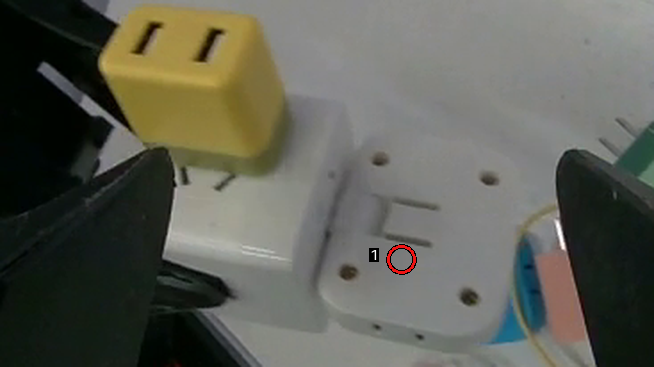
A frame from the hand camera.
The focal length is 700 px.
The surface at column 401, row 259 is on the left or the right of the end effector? Right
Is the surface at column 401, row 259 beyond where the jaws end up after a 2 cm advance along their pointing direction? Nope
